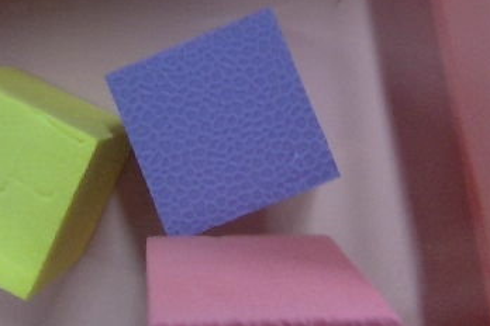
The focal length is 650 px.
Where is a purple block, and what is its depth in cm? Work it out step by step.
Position in the image: (228, 141)
Edges: (187, 42), (256, 210)
Size in pixels = sqrt((256 - 187)^2 + (210 - 42)^2) = 182 px
Actual size ≈ 6.0 cm
Distance = focal length * actual size / size in pixels = 650 * 6.0 / 182 = 21.4 cm
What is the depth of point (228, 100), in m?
0.21
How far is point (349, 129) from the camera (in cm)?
27.0
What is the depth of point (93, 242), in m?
0.28
